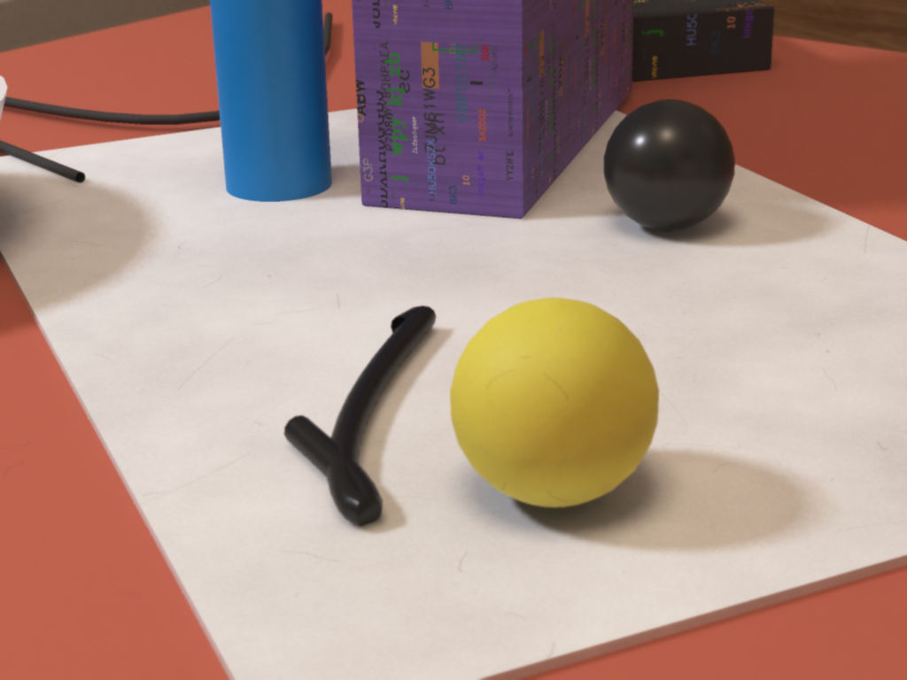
- How much farther into the scene does the point at (x=319, y=68) lie than the ball near (x=554, y=402)? In m, please.
- around 0.210m
- Range to the point at (x=481, y=190)? In m, please.
- around 0.490m
- I need to know which is nearer the camera, the point at (x=48, y=177) or the point at (x=650, y=407).
- the point at (x=650, y=407)
- i need the depth for the point at (x=374, y=20)
In m, please.
- around 0.479m
- What's the depth of the point at (x=332, y=480) in this frame? In m, please.
- around 0.322m
- Find the depth of the point at (x=313, y=195). In m, please.
- around 0.517m
